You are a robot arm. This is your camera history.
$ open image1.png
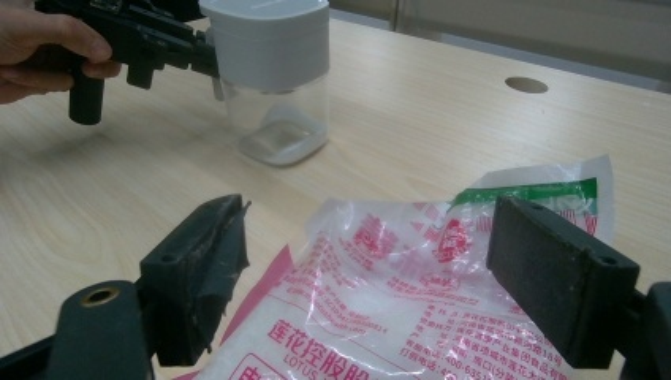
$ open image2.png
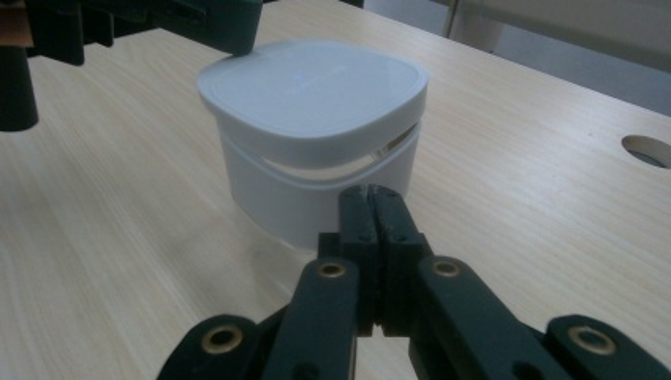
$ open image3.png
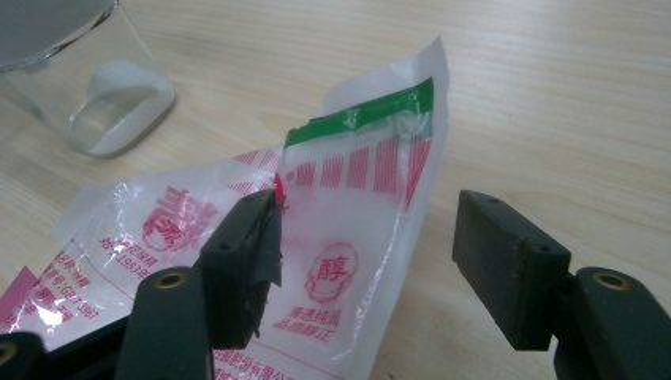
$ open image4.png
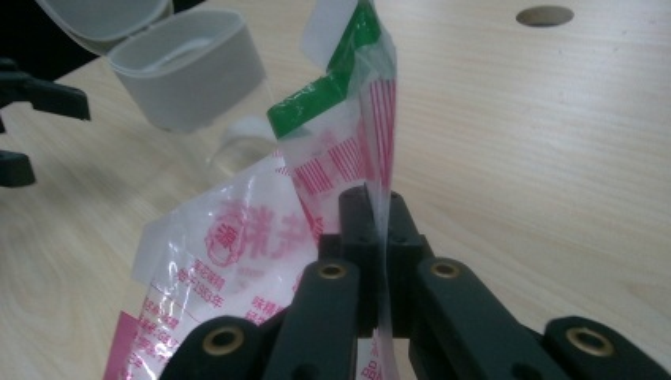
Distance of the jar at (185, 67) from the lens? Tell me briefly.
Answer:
Roughly 7.0 inches.
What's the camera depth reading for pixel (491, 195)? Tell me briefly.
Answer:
It's roughly 8.2 inches from the lens.
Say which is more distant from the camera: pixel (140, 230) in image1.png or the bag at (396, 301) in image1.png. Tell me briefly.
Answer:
Pixel (140, 230) in image1.png.
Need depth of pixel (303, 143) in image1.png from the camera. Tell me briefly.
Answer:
About 11.1 inches from the camera.
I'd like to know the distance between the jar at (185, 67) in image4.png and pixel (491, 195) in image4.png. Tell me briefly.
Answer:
Close to 7.4 inches.
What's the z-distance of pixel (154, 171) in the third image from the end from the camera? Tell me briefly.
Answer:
Depth: 10.4 inches.
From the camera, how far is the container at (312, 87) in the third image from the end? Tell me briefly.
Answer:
It's about 5.4 inches away.
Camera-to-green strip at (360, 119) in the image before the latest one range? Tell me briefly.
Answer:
Somewhere near 5.5 inches.
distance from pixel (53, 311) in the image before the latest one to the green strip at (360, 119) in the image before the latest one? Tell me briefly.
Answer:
Just about 5.0 inches.
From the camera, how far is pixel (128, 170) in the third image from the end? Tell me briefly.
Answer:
10.4 inches.
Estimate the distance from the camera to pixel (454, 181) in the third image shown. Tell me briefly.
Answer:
About 6.7 inches.
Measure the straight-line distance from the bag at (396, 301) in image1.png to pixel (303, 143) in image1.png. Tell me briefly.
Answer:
Roughly 6.5 inches in a straight line.
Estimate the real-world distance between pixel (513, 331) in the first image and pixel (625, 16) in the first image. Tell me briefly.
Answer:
roughly 68.8 inches
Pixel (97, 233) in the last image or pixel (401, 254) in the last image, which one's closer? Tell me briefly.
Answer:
pixel (401, 254) in the last image
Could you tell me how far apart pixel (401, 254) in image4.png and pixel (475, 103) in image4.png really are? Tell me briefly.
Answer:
approx 9.0 inches
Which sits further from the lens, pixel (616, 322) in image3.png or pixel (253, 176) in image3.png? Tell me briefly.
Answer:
Pixel (253, 176) in image3.png sits farther back.
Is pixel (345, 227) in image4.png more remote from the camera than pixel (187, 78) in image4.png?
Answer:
no
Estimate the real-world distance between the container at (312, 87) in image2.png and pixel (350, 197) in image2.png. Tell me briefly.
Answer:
Roughly 2.2 inches.
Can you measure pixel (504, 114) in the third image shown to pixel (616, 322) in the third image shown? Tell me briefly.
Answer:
Around 6.2 inches.
